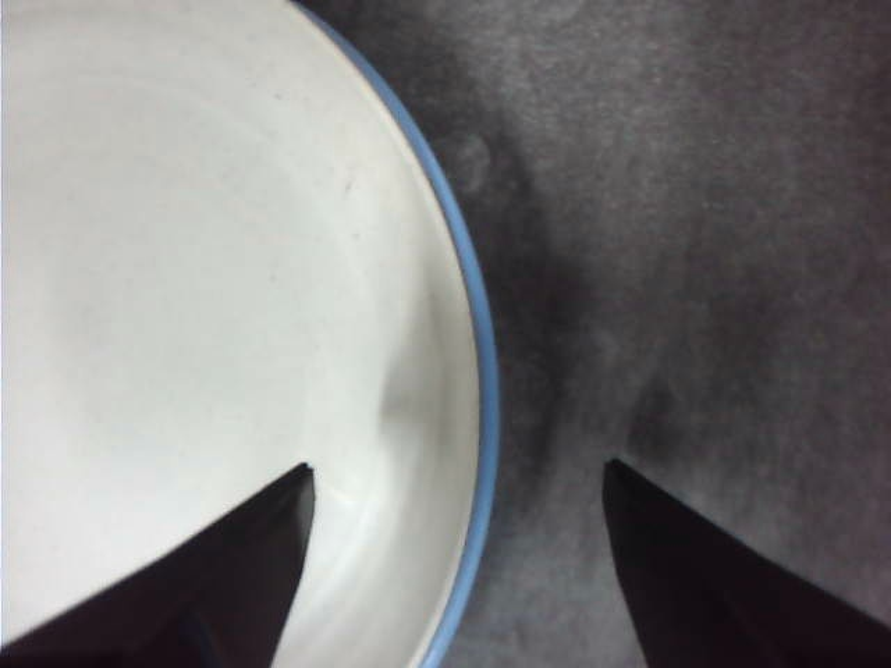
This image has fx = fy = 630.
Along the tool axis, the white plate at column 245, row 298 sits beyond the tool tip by 4.0 cm.
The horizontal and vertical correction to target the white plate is 5.2 cm left and 2.5 cm up.
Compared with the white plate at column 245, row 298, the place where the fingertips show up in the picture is lower.
